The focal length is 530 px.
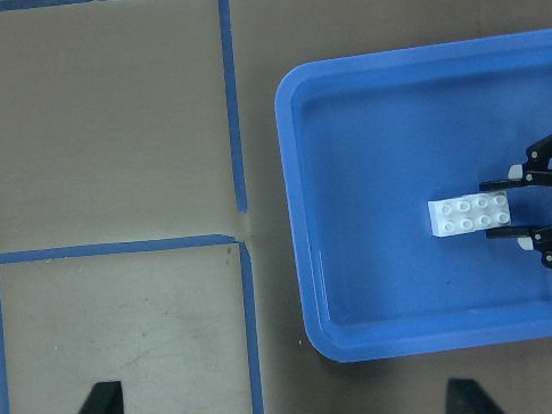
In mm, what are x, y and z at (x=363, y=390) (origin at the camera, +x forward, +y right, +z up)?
(497, 81, -170)

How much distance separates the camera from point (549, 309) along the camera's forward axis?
1.601ft

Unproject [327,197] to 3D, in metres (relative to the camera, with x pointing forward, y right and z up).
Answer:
(0.494, 0.047, 0.009)

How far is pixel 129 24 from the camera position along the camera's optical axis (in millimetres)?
489

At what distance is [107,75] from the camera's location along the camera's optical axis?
489 mm

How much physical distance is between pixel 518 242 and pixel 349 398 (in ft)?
0.694

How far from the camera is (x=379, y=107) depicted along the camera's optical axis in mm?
495

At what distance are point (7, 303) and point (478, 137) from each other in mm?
467

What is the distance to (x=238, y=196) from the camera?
49.3 centimetres

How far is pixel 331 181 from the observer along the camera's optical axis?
1.620ft

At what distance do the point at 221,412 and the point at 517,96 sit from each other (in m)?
0.402

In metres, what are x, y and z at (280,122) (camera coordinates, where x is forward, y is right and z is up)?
(0.462, 0.004, 0.074)

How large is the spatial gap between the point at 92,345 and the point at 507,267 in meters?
0.391

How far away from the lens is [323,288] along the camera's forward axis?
0.492 meters

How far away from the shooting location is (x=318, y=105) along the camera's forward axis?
1.615ft

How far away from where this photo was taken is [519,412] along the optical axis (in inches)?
19.76

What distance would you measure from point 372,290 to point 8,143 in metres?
0.369

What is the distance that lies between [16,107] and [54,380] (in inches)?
10.26
